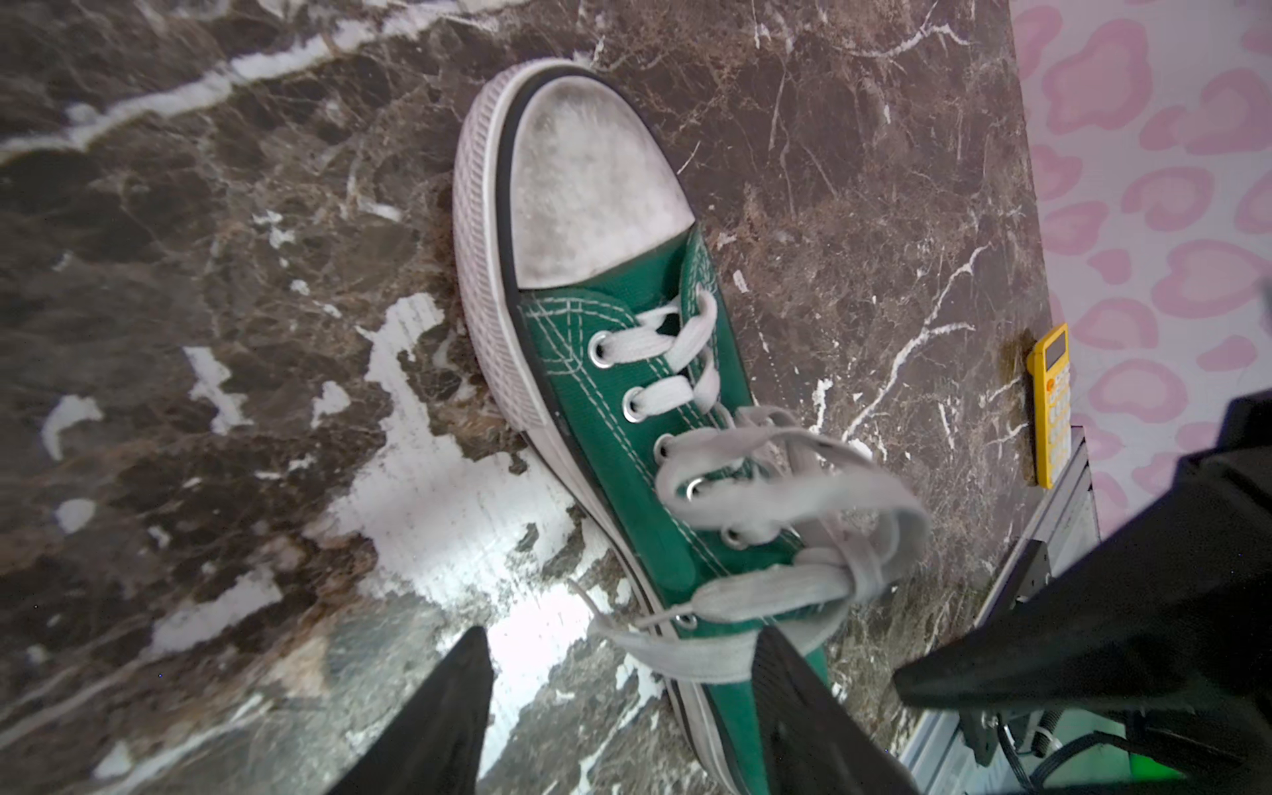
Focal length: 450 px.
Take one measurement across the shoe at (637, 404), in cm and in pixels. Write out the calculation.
Actual span ≈ 21.5 cm
Edge pixels: (457, 154), (825, 665)
Span in the image = √((825 − 457)² + (665 − 154)²) = 630 px
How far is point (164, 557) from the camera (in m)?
0.10
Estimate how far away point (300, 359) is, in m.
0.12
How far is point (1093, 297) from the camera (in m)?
0.50
